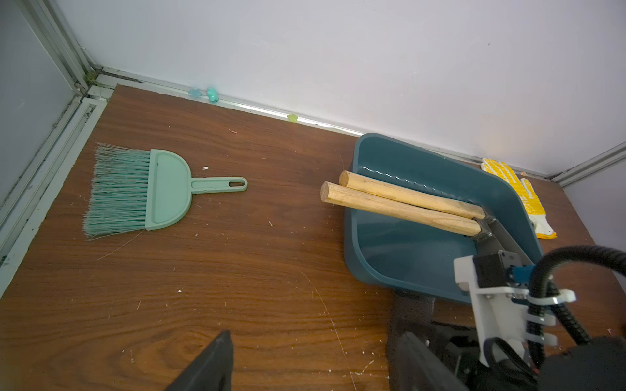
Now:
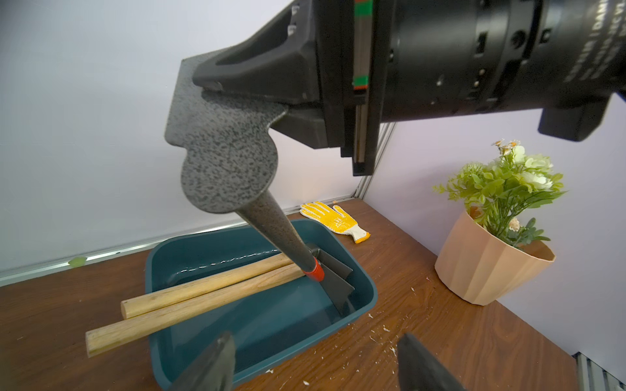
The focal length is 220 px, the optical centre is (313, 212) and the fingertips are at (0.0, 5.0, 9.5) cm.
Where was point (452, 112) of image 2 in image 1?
out of view
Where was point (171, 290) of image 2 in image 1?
[375, 182]
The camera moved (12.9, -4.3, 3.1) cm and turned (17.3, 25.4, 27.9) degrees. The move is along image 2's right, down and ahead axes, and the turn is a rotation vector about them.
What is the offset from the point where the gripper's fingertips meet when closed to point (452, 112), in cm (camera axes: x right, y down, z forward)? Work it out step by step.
Same point in image 1: out of view, so can't triangulate
Depth ≈ 10.1 cm
Right of the camera ≈ 6.4 cm
Down from the camera ≈ -4.3 cm
Offset = (right, down, depth) − fingertips = (6.4, -4.3, 10.1) − (0.0, 5.0, 9.5) = (6.4, -9.3, 0.6) cm
If I closed now, would that point be between the fingertips? no
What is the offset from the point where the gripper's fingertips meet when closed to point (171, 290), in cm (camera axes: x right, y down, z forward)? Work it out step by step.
Same point in image 1: (375, 182)
Lens distortion: small
With the camera's turn undone = (375, 182) rotated by (-17.3, -25.4, -27.9) degrees = (274, 246)
Parallax in x = 274 − 171 = 103 px
Pixels from centre = 274 − 313 = -39 px
Depth = (focal length × move right − pixels from centre × move ahead) / parallax = (220 × 12.9 − (-39) × 3.1) / 103 = (2838 − (-120.9)) / 103 = 2958.9 / 103 = 28.7 cm
Right of the camera ≈ -18.6 cm
Down from the camera ≈ 9.5 cm
Offset = (right, down, depth) − fingertips = (-18.6, 9.5, 28.7) − (0.0, 5.0, 9.5) = (-18.6, 4.5, 19.2) cm
If I closed now, would that point be between the fingertips? no
